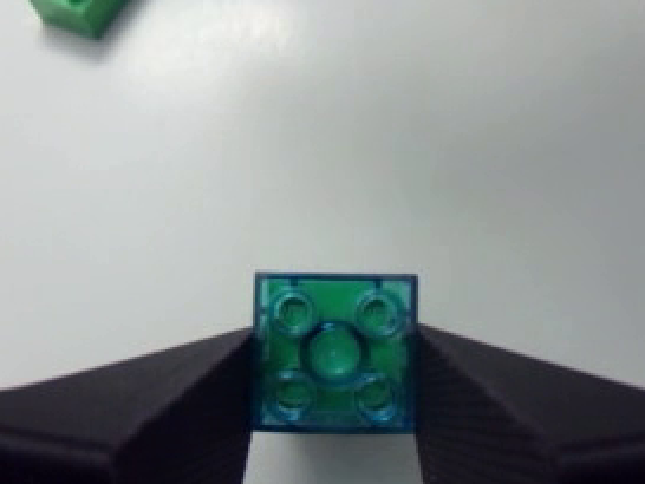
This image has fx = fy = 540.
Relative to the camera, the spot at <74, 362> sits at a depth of 149 mm.
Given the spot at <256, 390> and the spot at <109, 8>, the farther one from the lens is the spot at <109, 8>.
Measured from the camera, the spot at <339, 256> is 159 mm away.
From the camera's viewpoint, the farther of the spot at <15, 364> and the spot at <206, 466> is the spot at <15, 364>.
